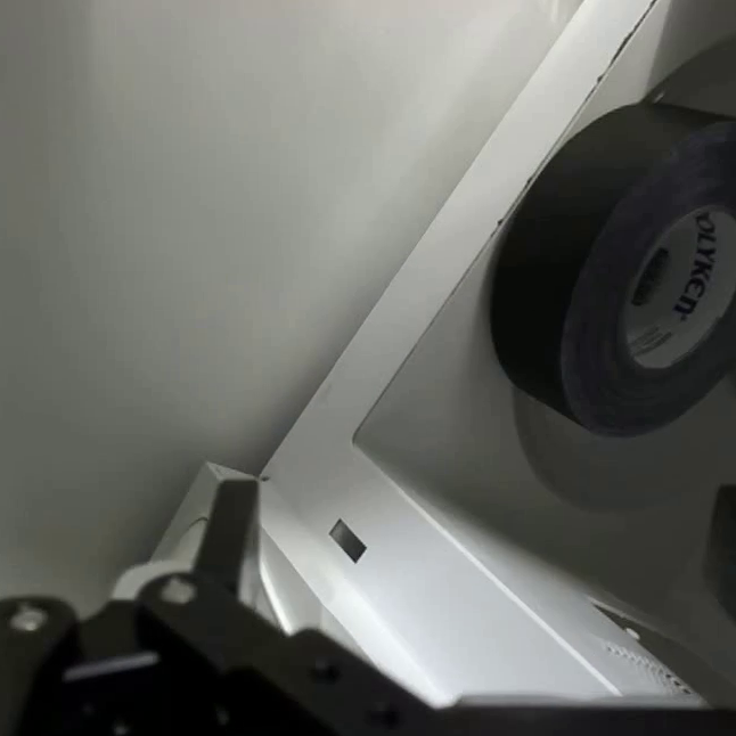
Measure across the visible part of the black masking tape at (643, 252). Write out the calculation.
Physical span ≈ 14.2 cm
Edge pixels: (578, 423), (699, 112)
Span in pixels = √((699 − 578)² + (423 − 112)²) = 334 px
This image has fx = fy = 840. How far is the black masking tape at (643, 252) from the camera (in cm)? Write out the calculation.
Depth = focal length × physical span / span in pixels = 840 × 14.2 / 334 = 35.7 cm
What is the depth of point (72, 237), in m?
0.340
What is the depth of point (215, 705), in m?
0.100
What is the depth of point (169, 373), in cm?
39.1
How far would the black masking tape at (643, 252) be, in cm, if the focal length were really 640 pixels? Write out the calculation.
Depth = focal length × physical span / span in pixels = 640 × 14.2 / 334 = 27.2 cm
